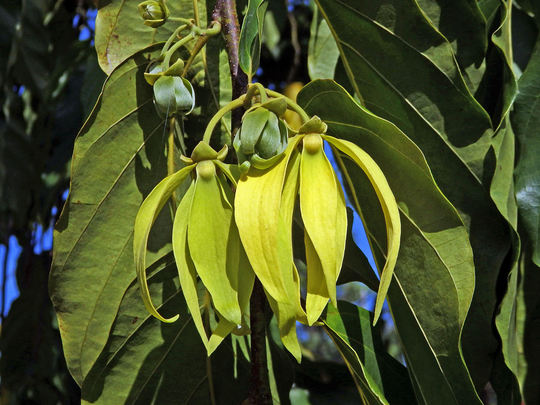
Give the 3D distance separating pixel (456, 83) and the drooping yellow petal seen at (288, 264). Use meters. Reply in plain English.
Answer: The direct distance between pixel (456, 83) and the drooping yellow petal seen at (288, 264) works out to 0.136 m.
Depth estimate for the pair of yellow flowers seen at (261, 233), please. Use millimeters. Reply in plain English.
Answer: From the lens, the pair of yellow flowers seen at (261, 233) is about 271 mm away.
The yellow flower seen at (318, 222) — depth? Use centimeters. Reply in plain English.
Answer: The yellow flower seen at (318, 222) sits 27.7 cm from the camera.
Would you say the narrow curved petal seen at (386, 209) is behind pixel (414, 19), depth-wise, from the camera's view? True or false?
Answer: false
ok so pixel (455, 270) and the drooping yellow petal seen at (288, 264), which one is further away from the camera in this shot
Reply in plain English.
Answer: Of pixel (455, 270) and the drooping yellow petal seen at (288, 264), the more distant from the viewpoint is pixel (455, 270).
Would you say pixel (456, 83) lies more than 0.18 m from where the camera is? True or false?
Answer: true
